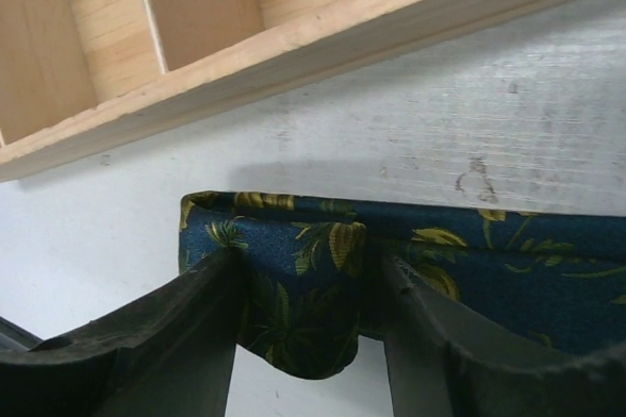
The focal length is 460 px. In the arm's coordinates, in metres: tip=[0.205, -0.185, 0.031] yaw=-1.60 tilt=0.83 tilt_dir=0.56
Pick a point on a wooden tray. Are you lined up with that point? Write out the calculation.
Wooden tray: at (61, 49)
Going straight down, the gripper lands at: (307, 259)
Offset right in the image ≈ -0.140 m
Offset up in the image ≈ 0.074 m
Image right, in the arm's axes = (cos(yaw), sin(yaw)) = (cos(-1.60), sin(-1.60)) = (-0.029, -1.000)
Image up, in the arm's axes = (-sin(yaw), cos(yaw)) = (1.000, -0.029)
Move = offset right × image right + offset up × image up = -0.140 × (-0.029, -1.000) + 0.074 × (1.000, -0.029) = (0.078, 0.138) m
New position = tip + move = (0.205, -0.185) + (0.078, 0.138) = (0.283, -0.047) m
Distance to move = √(0.078² + 0.138²) = 0.159 m
Lined up (within 0.02 m)? 0.159 ≥ 0.02, so no
